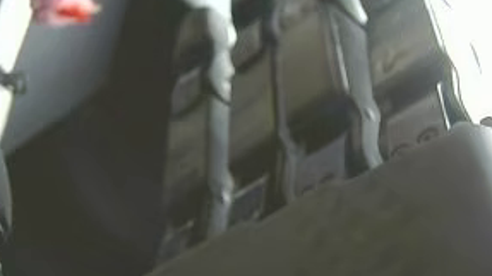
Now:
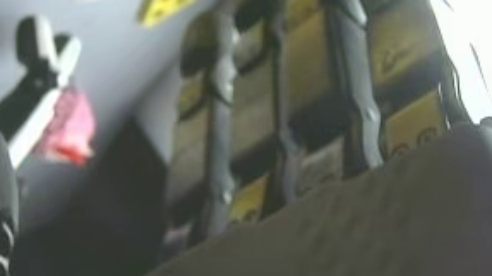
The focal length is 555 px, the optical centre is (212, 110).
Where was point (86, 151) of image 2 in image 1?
[92, 8]
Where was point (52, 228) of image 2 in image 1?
[100, 91]
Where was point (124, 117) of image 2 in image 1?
out of view
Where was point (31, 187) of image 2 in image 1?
[61, 56]
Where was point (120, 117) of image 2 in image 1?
out of view
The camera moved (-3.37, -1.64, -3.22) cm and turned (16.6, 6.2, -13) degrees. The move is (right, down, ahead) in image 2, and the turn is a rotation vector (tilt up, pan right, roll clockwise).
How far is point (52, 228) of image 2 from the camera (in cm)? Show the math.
Match in image 1: (100, 91)
Lens distortion: small
Corrected for the turn = (100, 91) rotated by (-16.6, -6.2, 13) degrees = (21, 222)
Shift in x = 21 - 52 = -31 px
Pixels from centre = 21 - 212 = -191 px
Depth = (focal length · move right - pixels from centre · move ahead) / shift = (555 · (-3.37) - (-191) · (-3.22)) / (-31) = (-1870.35 - 615.02) / (-31) = -2485.37 / (-31) = 80.2 cm
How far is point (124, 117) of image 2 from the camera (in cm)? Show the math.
Match in image 1: out of view, so can't triangulate
Depth by eye ≈ 63.5 cm
